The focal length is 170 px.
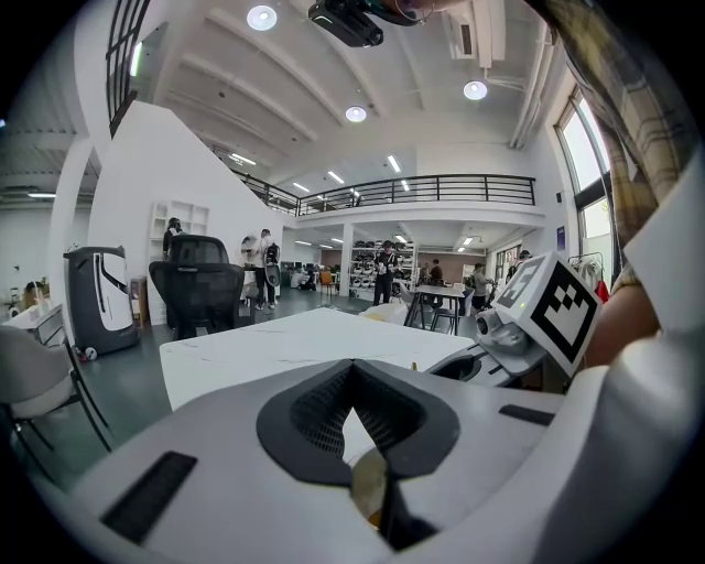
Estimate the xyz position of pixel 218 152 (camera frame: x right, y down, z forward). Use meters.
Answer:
(-4.821, -4.699, 4.195)

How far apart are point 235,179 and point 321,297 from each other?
3.416 m

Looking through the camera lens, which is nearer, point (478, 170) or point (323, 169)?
point (478, 170)

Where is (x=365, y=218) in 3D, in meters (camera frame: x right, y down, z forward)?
(0.410, -1.704, 4.395)

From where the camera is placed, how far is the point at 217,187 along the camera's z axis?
91.03 inches

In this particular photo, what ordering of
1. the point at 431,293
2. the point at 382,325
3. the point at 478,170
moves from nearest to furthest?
the point at 382,325 < the point at 431,293 < the point at 478,170

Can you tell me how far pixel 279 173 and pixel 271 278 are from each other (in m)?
4.909

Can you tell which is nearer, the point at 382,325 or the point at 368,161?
the point at 382,325

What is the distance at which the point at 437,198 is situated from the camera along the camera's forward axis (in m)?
3.624

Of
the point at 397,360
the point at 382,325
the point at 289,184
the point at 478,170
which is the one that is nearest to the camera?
the point at 397,360

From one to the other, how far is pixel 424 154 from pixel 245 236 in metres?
4.915

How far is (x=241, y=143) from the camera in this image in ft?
14.197

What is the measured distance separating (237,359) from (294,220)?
560.5 cm

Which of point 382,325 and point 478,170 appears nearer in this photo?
point 382,325

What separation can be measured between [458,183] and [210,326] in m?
5.118

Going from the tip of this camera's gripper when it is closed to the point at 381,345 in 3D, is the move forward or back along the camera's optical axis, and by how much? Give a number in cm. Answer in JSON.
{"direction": "forward", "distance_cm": 38.4}

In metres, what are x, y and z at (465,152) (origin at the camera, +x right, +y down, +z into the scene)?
(3.011, -3.352, 3.174)

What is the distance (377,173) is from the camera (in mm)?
5140

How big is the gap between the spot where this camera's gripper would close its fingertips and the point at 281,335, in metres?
0.456

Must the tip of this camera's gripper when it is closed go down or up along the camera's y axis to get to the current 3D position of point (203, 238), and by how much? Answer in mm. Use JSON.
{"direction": "up", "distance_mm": 252}

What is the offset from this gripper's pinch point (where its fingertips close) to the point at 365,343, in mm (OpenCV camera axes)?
(39, 144, 391)

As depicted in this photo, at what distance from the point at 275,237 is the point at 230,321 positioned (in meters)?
3.512

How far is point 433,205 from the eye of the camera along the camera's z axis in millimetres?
3496

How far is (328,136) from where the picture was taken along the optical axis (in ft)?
14.672

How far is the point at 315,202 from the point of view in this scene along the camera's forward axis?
17.393 ft

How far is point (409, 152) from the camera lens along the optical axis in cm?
394.1

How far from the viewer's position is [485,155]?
2.951 meters
